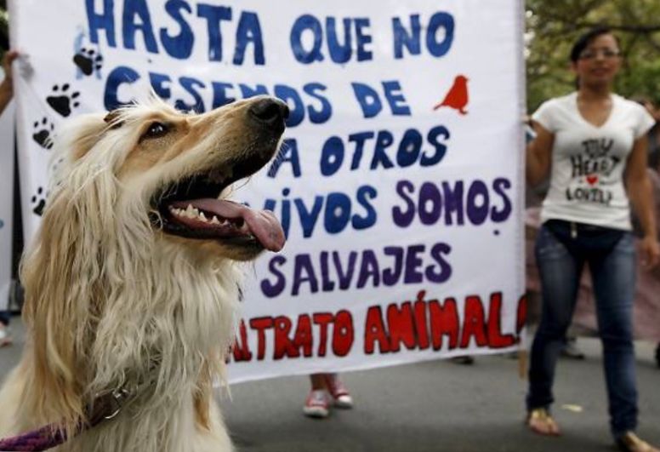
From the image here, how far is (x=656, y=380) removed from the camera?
5441 mm

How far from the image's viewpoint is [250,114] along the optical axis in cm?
208

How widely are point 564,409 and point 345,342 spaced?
1819mm

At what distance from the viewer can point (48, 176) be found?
238 centimetres

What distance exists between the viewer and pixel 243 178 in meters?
2.23

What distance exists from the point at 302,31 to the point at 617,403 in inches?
98.2

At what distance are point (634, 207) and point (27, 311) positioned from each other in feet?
10.8

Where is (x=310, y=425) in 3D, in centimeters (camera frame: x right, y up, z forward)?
(-11, -115, 421)

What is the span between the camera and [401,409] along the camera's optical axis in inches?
181

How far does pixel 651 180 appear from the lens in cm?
547

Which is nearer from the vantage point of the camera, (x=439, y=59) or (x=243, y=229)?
(x=243, y=229)

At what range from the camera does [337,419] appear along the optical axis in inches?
170

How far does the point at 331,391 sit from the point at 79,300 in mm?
2855

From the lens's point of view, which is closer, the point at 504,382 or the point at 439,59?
the point at 439,59

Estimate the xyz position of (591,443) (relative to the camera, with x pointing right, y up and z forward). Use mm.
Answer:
(1445, -1203, 4023)

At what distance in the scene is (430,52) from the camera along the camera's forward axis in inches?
149

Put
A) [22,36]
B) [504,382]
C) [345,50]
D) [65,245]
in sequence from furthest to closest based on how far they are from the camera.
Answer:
[504,382]
[345,50]
[22,36]
[65,245]

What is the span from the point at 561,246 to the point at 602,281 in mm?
267

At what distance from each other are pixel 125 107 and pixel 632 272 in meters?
2.69

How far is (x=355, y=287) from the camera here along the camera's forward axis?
3740mm

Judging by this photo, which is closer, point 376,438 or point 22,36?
point 22,36

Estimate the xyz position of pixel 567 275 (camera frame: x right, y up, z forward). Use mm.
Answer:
(1237, -257, 3789)

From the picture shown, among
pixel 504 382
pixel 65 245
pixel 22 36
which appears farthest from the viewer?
pixel 504 382
